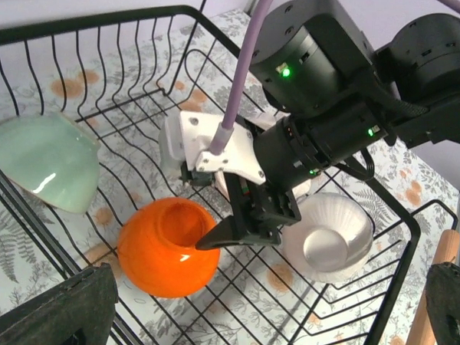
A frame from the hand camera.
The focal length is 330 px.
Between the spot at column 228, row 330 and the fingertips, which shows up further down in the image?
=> the spot at column 228, row 330
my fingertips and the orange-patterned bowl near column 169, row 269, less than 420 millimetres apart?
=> yes
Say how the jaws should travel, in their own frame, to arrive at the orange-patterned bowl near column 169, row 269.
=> left by 94 millimetres, down by 156 millimetres, forward by 173 millimetres
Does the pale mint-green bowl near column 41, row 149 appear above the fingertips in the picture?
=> yes
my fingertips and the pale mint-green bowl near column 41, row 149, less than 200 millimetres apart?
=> no
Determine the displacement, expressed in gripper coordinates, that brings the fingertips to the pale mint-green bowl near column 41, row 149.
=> left by 203 millimetres, down by 42 millimetres, forward by 198 millimetres
